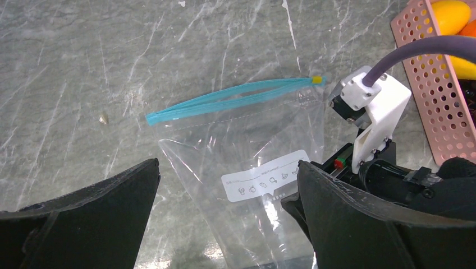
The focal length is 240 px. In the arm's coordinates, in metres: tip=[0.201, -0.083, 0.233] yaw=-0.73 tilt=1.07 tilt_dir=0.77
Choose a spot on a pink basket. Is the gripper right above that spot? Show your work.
Pink basket: at (448, 125)
Where the gripper would land: (215, 173)
Offset right in the image ≈ 0.348 m
Offset up in the image ≈ 0.073 m
Image right, in the arm's axes = (cos(yaw), sin(yaw)) = (cos(-0.73), sin(-0.73)) = (0.745, -0.667)
Image up, in the arm's axes = (-sin(yaw), cos(yaw)) = (0.667, 0.745)
Move = offset right · image right + offset up · image up = 0.348 · (0.745, -0.667) + 0.073 · (0.667, 0.745) = (0.308, -0.178) m
Target = tip + move = (0.201, -0.083) + (0.308, -0.178) = (0.509, -0.261) m
Distance to move = √(0.308² + (-0.178)²) = 0.356 m
Lined up (within 0.02 m)? 0.356 ≥ 0.02, so no
